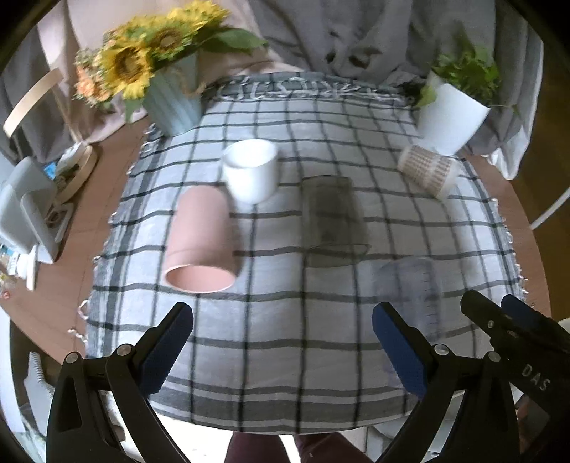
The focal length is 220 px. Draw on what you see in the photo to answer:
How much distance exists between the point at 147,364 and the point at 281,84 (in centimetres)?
52.5

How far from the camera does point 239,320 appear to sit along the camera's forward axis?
0.221m

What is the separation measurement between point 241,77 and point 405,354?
0.548m

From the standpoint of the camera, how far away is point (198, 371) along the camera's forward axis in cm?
19.5

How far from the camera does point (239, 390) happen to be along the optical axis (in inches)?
7.34

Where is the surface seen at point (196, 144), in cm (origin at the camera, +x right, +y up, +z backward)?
(-15.6, 17.7, -35.0)

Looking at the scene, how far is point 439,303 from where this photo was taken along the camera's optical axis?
218 millimetres

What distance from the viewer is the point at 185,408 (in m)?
0.173

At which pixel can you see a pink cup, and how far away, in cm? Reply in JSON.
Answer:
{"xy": [201, 238], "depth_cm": 19.3}

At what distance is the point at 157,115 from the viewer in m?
0.314

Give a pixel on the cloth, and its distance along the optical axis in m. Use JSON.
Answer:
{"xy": [285, 356], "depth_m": 0.204}

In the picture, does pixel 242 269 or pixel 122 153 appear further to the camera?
pixel 122 153

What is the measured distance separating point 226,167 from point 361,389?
11.21 inches

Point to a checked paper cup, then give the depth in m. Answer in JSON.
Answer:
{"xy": [426, 171], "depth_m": 0.259}

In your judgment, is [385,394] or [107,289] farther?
[107,289]

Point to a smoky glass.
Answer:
(331, 217)

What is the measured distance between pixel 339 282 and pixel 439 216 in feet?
0.663

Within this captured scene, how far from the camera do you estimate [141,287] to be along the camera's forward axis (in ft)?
0.776

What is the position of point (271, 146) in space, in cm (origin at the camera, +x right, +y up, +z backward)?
(-1.3, 11.5, -24.7)

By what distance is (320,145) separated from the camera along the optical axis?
33.8cm

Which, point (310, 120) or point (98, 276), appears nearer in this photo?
point (98, 276)

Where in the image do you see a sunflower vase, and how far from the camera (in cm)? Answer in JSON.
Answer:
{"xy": [170, 96], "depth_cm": 28.1}

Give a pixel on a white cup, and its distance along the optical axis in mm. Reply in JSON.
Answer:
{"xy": [251, 169], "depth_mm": 224}
